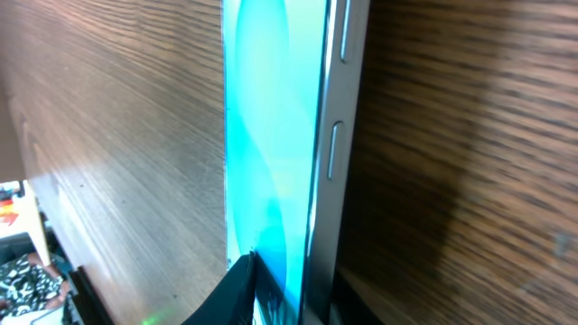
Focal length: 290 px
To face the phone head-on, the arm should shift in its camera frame up.
